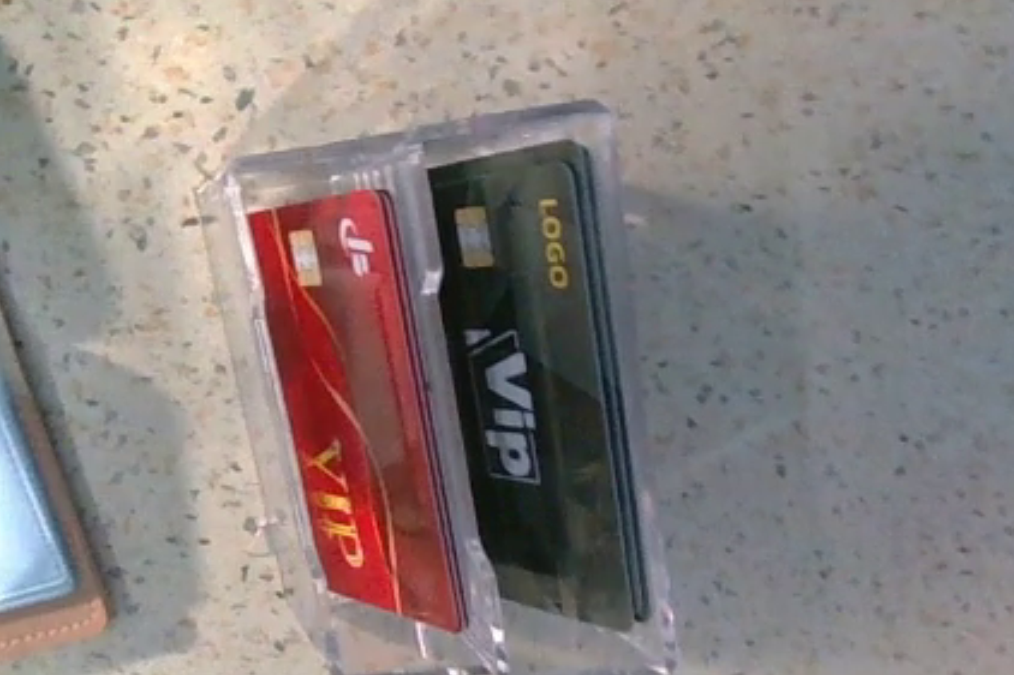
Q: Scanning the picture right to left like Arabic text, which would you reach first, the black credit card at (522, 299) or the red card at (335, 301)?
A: the black credit card
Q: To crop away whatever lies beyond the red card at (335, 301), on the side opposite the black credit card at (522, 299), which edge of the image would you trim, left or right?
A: left
